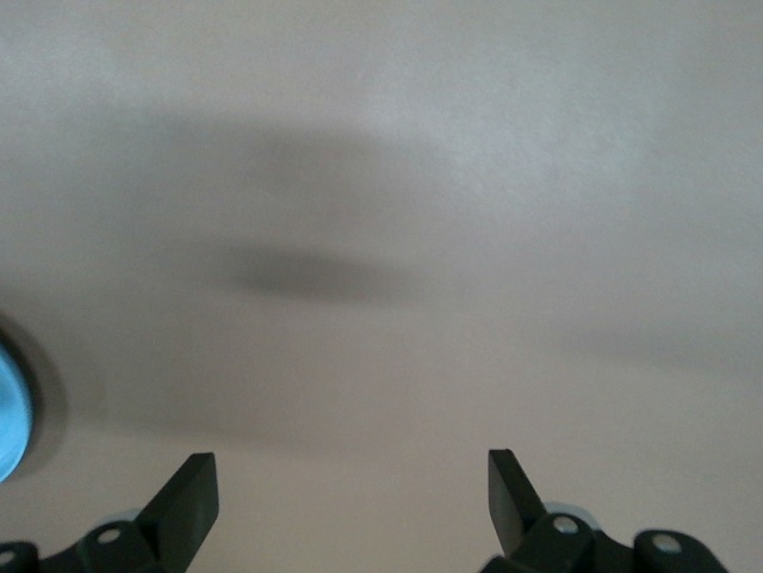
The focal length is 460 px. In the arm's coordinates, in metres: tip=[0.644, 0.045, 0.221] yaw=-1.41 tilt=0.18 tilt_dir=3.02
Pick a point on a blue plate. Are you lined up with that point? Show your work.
Blue plate: pixel (14, 393)
Where the gripper would land: (382, 283)
Gap right in the picture: about -0.328 m
Gap up in the picture: about -0.099 m
Picture right, in the arm's axes = (cos(yaw), sin(yaw)) = (cos(-1.41), sin(-1.41)) = (0.160, -0.987)
Picture up, in the arm's axes = (-sin(yaw), cos(yaw)) = (0.987, 0.160)
Move = gap right * picture right + gap up * picture up = -0.328 * (0.160, -0.987) + (-0.099) * (0.987, 0.160) = (-0.150, 0.308) m
Goal = tip + move = (0.644, 0.045) + (-0.150, 0.308) = (0.494, 0.353) m
Distance to move = sqrt((-0.150)^2 + 0.308^2) = 0.343 m
Lined up (within 0.02 m)? 0.343 >= 0.02, so no
